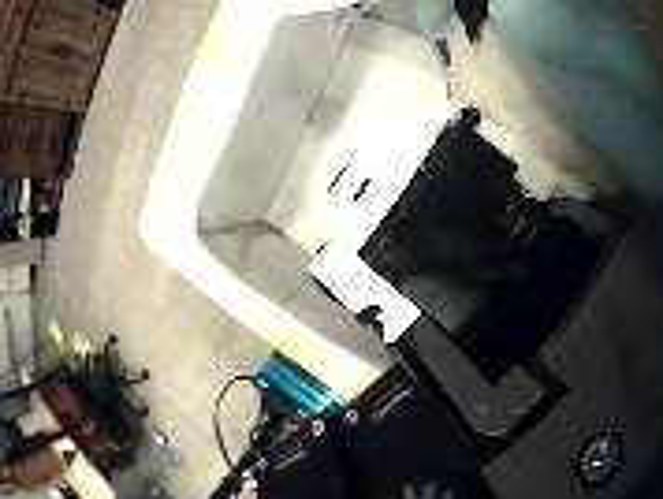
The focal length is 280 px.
- the spot at (94, 426) depth (from camera) (meters): 1.14
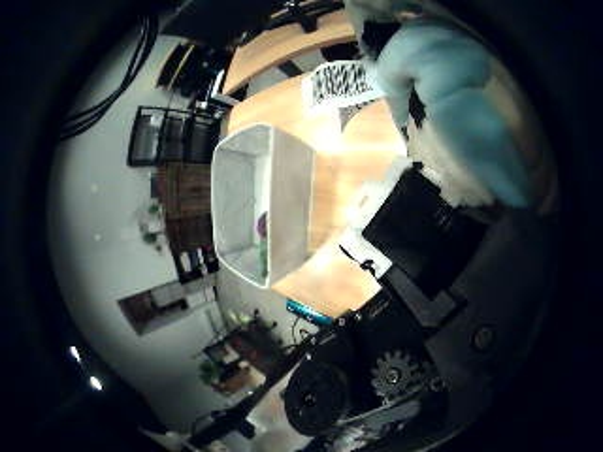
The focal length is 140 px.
- the spot at (195, 324) depth (from camera) (meters): 2.22
